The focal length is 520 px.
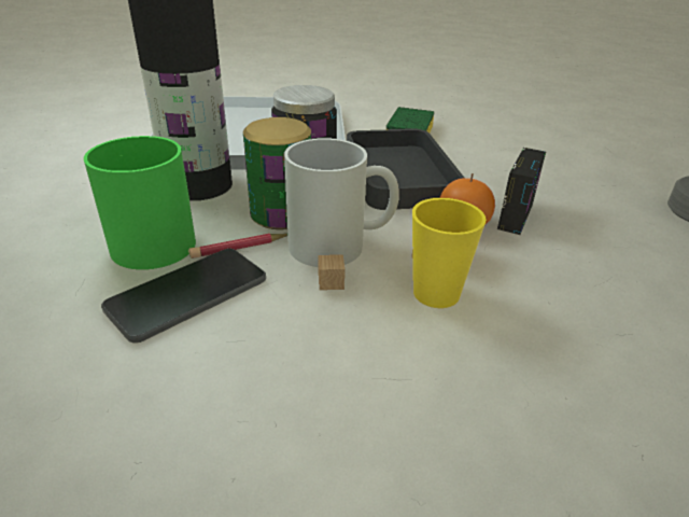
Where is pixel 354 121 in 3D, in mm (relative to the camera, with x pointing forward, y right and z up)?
(913, 18, 239)

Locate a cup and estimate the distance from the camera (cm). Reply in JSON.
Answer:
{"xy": [444, 250], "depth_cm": 44.9}

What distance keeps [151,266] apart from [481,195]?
359 millimetres

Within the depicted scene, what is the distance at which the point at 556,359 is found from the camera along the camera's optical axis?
1.453 ft

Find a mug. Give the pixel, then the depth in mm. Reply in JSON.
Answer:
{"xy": [331, 198], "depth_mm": 501}

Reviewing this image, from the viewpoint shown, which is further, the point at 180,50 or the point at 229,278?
the point at 180,50

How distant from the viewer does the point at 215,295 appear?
1.610 ft

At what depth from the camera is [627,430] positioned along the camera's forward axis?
383mm

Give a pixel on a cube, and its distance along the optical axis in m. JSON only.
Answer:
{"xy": [331, 273], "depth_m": 0.504}

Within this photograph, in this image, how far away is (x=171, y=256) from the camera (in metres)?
0.54

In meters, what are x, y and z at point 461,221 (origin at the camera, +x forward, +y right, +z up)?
(0.492, 0.110, 0.035)

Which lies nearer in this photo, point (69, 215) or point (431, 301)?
point (431, 301)

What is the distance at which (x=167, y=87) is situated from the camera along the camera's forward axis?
57.9cm

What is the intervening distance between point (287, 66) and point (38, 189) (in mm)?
683

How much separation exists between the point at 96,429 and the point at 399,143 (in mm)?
591

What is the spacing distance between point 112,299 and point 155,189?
0.359 ft

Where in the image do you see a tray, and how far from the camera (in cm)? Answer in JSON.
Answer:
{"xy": [407, 165], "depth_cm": 75.7}

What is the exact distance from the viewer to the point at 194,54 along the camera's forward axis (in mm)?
567

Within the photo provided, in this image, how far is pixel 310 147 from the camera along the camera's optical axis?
1.803 feet

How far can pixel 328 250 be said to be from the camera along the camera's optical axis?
0.53m
